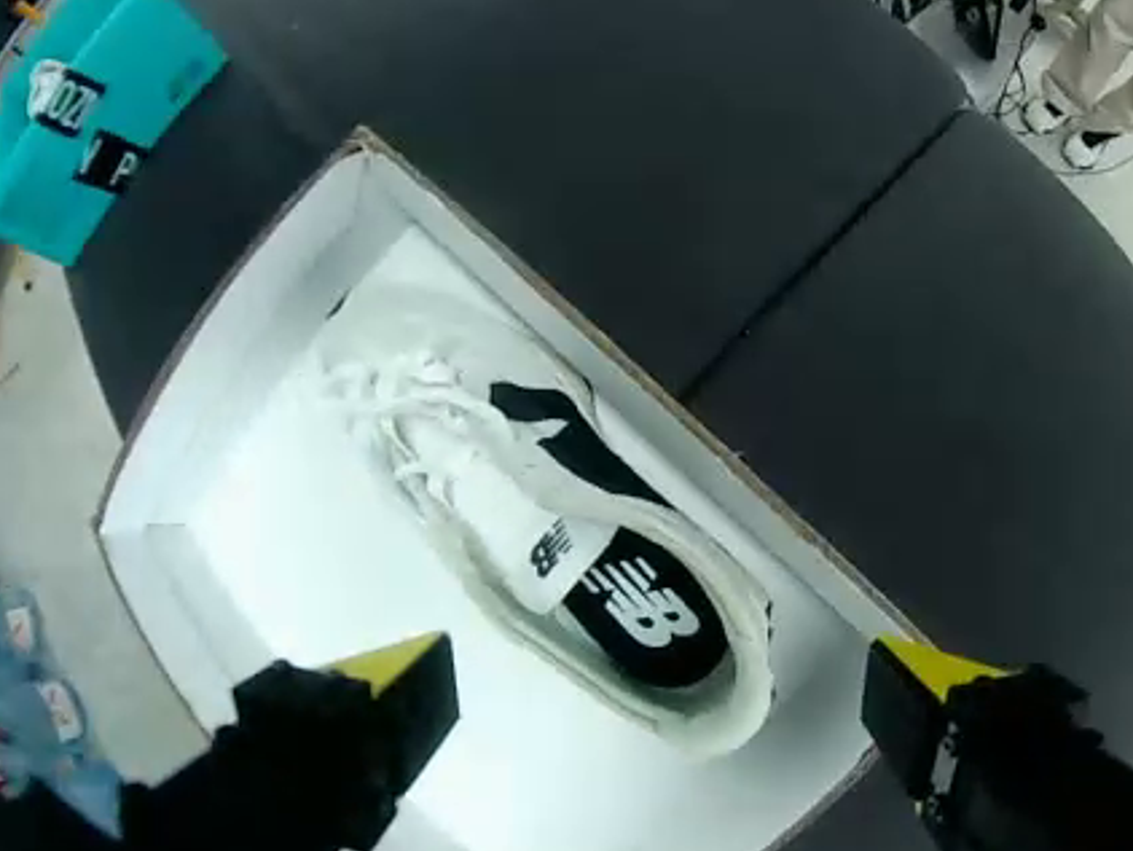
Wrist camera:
### Express, in the camera's frame, the shift needed to bring the white shoebox at column 554, row 836 to the location of the shoe at column 476, row 425: left/right, up/down, forward/back.
left: 1 centimeter, up: 25 centimeters, back: 6 centimeters

### Would you say the shoe is wider than 10 centimeters?
no

